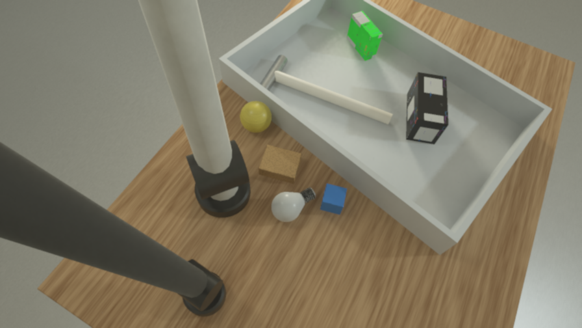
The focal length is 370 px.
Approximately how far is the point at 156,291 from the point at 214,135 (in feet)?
0.993

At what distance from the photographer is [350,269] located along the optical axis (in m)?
0.680

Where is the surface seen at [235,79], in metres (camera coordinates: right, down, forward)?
(-0.123, -0.186, 0.826)

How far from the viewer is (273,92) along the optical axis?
2.852ft

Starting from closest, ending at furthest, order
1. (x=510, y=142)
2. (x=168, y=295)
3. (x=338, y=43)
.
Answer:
(x=168, y=295) → (x=510, y=142) → (x=338, y=43)

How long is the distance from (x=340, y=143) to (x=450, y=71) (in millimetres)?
337

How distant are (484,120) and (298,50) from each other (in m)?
0.473

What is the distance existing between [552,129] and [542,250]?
3.644ft

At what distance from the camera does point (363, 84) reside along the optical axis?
893 mm

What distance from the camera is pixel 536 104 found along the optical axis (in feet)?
2.611

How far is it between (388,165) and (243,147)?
1.010 ft

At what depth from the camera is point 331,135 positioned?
817 mm

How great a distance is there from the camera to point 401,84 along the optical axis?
2.949ft

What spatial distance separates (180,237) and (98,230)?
46.3 cm

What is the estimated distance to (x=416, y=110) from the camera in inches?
30.48

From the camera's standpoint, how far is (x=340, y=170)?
75.7 cm

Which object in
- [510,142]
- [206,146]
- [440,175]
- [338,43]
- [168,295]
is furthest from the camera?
[338,43]

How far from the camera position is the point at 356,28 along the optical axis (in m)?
0.910

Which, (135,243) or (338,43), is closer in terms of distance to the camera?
(135,243)

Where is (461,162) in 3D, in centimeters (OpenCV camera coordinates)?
(36.6, -0.3, 79.9)

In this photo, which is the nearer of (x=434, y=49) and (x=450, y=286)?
(x=450, y=286)

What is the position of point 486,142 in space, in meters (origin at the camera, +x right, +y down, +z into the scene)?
(0.434, -0.048, 0.828)

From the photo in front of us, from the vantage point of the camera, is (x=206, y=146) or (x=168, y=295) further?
(x=168, y=295)
